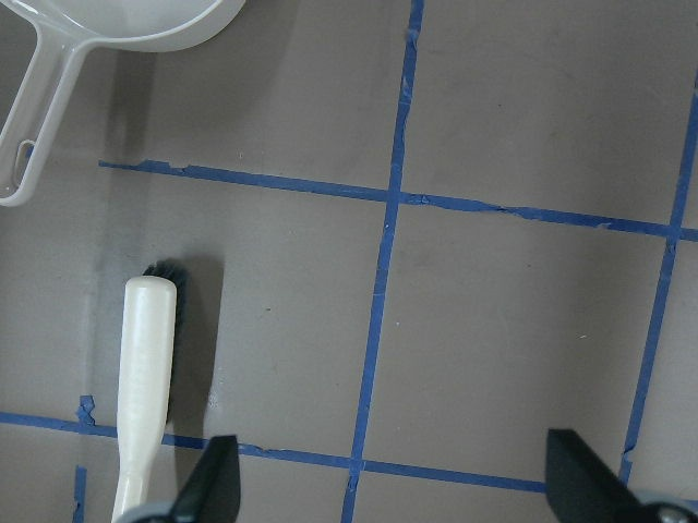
wrist cam: the dustpan handle located at (x=27, y=135) above or below the jaws' center line, how far
Give it in cm. Answer in JSON. Positive means down.
Answer: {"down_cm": -12.4}
In which lateral direction, left or right, does the dustpan handle located at (x=27, y=135) sit relative to the gripper? Answer in JSON.
Answer: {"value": "left"}
From where this photo was taken, how far away is the dustpan handle located at (x=27, y=135)? Give it in cm. Answer in JSON.
Answer: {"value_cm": 35.8}
